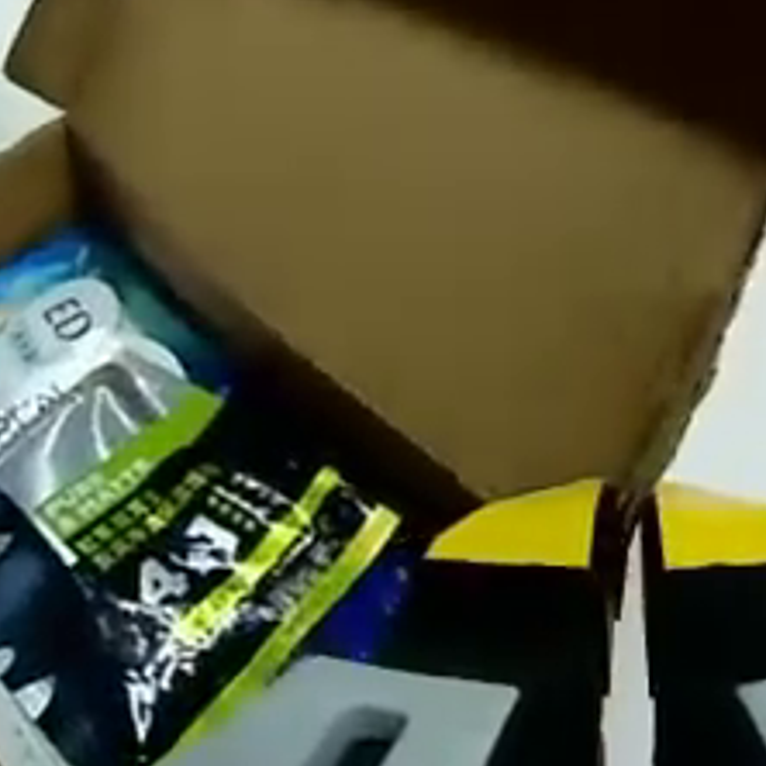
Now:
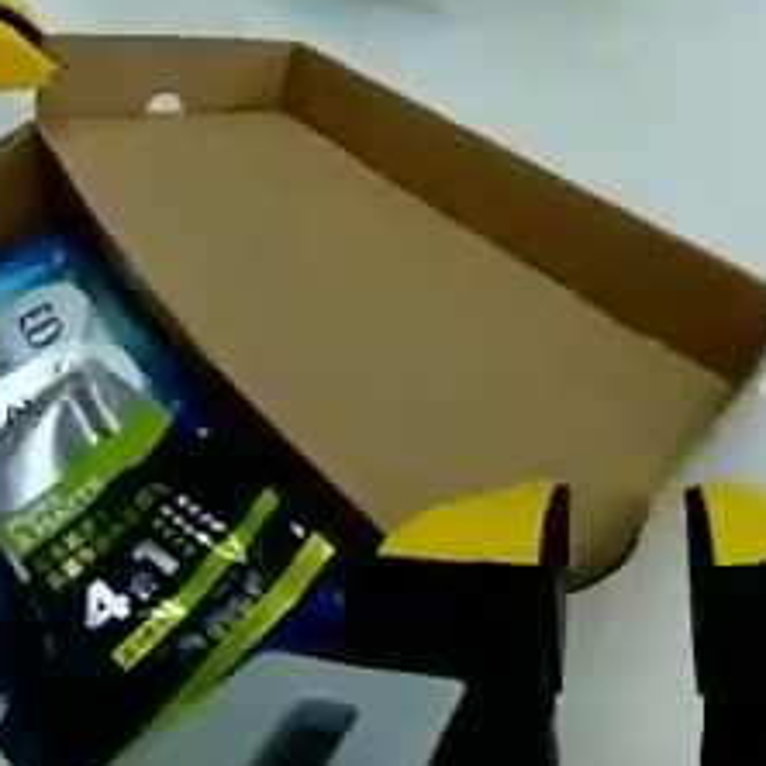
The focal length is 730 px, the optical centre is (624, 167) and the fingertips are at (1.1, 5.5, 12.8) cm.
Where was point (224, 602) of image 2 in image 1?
[289, 574]
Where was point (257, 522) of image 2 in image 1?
[317, 499]
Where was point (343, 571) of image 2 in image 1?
[407, 546]
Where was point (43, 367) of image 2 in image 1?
[73, 358]
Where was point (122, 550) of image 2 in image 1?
[176, 528]
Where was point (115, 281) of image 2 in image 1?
[148, 273]
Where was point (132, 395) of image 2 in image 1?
[175, 381]
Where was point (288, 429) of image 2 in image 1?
[351, 384]
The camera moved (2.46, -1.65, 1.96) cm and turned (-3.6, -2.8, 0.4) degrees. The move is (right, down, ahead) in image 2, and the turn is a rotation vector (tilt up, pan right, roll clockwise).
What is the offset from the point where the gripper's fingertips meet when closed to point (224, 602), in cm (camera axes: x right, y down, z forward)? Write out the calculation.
Match in image 1: (289, 574)
Lens distortion: too large to triangulate
Estimated depth: about 13.8 cm
Right of the camera: about -10.0 cm
Down from the camera: about 10.9 cm
From the fingertips = (right, down, depth) - fingertips = (-10.0, 10.9, 13.8) - (1.1, 5.5, 12.8) = (-11.1, 5.4, 1.0) cm
Between the fingers? no
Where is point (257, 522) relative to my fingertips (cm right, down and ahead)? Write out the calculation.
Match in image 1: (317, 499)
Lens distortion: too large to triangulate
Estimated depth: about 16.0 cm
Right of the camera: about -9.8 cm
Down from the camera: about 9.5 cm
From the fingertips = (right, down, depth) - fingertips = (-9.8, 9.5, 16.0) - (1.1, 5.5, 12.8) = (-10.9, 4.0, 3.2) cm
Between the fingers? no
